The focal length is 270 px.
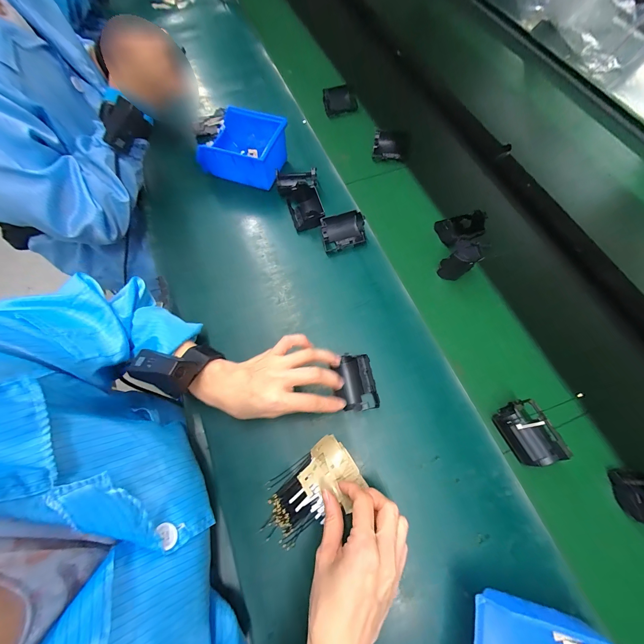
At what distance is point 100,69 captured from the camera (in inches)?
19.73

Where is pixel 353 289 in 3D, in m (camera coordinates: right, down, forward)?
(0.049, -0.050, 0.422)

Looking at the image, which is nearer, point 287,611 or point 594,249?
point 287,611

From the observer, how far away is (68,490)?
0.177 metres

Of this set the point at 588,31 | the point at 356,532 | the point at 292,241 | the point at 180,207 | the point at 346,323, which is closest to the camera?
the point at 356,532

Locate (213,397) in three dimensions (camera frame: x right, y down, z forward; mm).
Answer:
(-118, 82, 297)

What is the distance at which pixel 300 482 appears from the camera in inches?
12.65

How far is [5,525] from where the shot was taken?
159 mm

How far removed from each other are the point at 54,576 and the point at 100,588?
27 millimetres

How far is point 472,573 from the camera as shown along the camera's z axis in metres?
0.297

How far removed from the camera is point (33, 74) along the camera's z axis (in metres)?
0.388

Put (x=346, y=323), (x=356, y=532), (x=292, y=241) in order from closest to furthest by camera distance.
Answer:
(x=356, y=532), (x=346, y=323), (x=292, y=241)

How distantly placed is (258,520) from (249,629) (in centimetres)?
9.5

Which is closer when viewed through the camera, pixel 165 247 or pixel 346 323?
pixel 346 323

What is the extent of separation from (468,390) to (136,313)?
44.4cm

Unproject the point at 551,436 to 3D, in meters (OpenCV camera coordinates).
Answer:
(0.266, 0.133, 0.316)

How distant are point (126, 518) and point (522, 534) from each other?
40.3 centimetres

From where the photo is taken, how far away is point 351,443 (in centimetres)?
35.7

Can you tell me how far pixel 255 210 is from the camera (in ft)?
1.637

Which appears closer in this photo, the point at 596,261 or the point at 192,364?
the point at 192,364

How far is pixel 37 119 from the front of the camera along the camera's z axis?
0.377 metres

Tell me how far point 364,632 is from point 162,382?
27.3 centimetres

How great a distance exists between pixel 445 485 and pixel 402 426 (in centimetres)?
8.0
